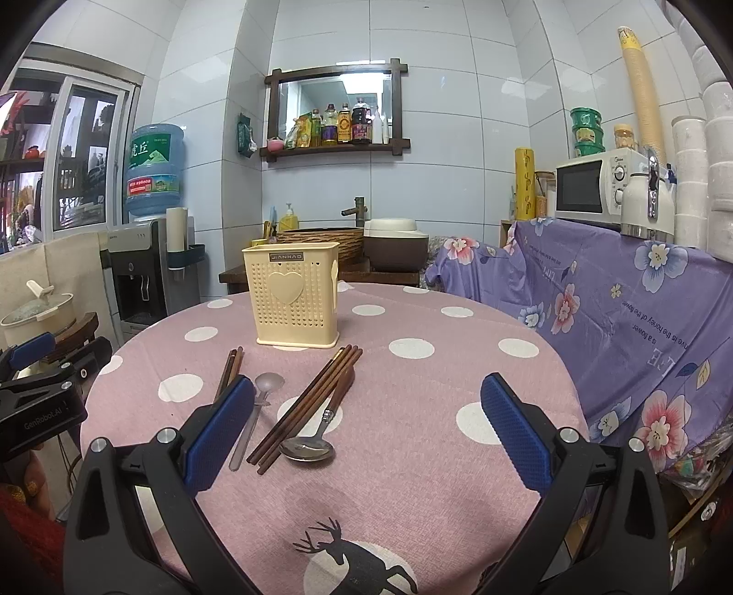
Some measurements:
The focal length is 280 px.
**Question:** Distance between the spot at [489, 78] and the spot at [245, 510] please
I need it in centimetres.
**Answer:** 185.0 centimetres

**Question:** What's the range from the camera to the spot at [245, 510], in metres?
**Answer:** 0.152 metres

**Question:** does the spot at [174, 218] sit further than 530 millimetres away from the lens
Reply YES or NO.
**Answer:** YES

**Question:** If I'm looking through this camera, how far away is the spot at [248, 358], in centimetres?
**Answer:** 38.7 centimetres

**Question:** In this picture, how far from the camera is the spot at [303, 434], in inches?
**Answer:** 9.7 inches

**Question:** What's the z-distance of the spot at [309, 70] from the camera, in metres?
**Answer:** 1.135 metres

